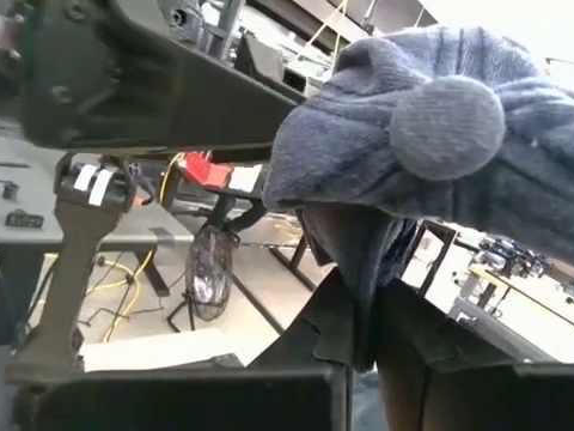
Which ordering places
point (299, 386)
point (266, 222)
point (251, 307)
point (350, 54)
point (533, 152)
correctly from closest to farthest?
1. point (299, 386)
2. point (533, 152)
3. point (350, 54)
4. point (251, 307)
5. point (266, 222)

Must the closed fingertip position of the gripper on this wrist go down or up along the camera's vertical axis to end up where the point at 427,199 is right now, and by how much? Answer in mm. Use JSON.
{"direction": "up", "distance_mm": 22}

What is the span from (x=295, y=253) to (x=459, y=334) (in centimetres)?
372.4

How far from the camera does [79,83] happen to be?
0.429 feet

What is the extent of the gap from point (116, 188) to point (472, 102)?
501 millimetres

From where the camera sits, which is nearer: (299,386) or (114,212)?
(299,386)

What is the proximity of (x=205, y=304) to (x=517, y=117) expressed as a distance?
236.5 centimetres

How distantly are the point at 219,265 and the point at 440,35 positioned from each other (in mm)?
2469

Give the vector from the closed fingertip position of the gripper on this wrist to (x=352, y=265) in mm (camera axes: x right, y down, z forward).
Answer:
(-7, -7, -16)

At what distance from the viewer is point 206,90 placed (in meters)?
0.122

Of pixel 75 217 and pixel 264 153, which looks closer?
pixel 264 153

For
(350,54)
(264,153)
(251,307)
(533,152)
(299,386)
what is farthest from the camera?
(251,307)

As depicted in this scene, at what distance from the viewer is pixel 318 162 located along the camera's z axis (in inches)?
3.24

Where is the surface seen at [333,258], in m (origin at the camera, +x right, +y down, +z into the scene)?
(0.012, 0.011, 0.095)

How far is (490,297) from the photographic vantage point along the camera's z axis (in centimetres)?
311.5

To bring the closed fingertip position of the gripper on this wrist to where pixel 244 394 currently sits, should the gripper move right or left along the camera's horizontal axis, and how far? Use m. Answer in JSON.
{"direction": "left", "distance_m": 0.026}

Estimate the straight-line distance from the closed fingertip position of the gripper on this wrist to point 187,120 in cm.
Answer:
7.4

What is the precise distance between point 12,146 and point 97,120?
1292 millimetres

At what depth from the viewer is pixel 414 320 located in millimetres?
71

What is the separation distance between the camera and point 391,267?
9.0cm

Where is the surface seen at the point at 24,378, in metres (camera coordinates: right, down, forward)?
(-0.352, 0.220, 0.556)

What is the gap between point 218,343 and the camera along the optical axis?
955mm

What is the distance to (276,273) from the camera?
359.4 centimetres

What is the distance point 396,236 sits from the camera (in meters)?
0.087

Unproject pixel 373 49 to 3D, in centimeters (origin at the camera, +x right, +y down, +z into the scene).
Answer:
(2.0, -3.8, 8.7)

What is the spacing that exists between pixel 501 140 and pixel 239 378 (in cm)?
6.3

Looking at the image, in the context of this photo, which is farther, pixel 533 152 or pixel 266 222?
pixel 266 222
